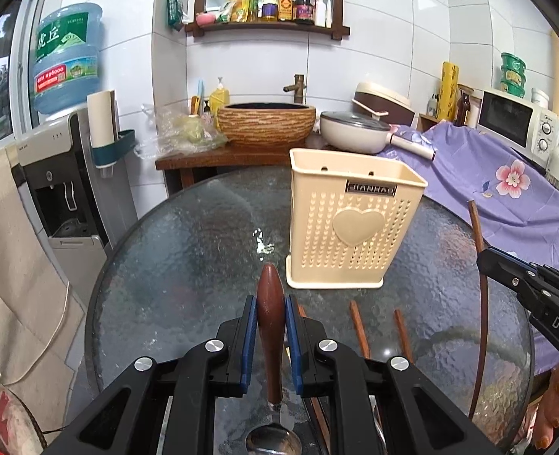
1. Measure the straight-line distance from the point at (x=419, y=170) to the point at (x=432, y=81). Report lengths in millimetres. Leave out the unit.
797
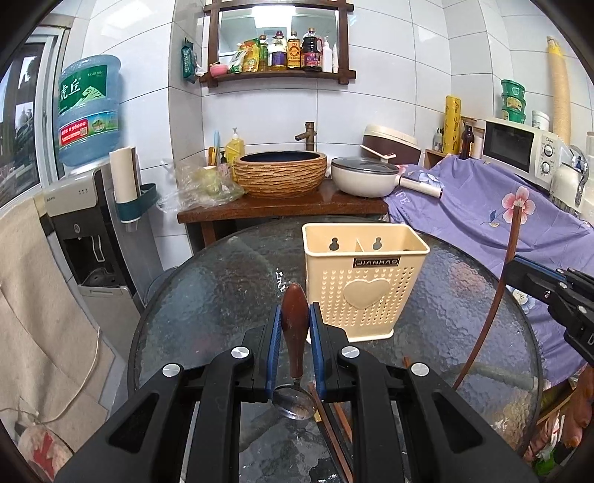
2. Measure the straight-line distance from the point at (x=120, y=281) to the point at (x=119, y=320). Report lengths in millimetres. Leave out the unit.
216
